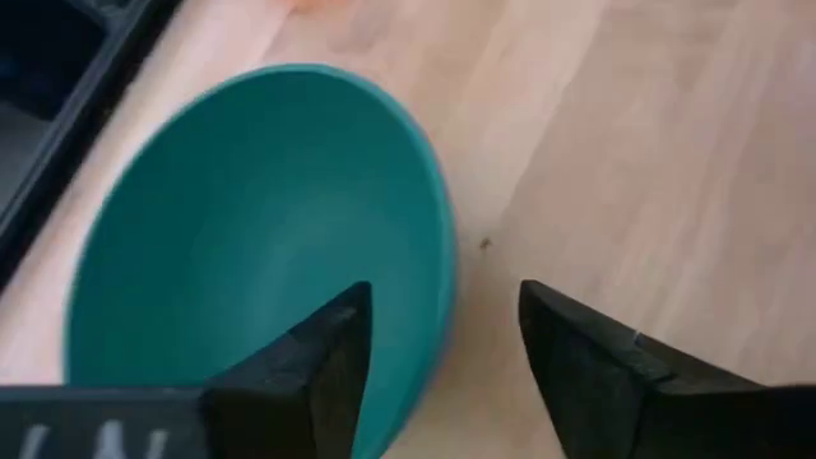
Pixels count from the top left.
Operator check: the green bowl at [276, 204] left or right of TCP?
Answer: Left
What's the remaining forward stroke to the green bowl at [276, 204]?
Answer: 0.080 meters
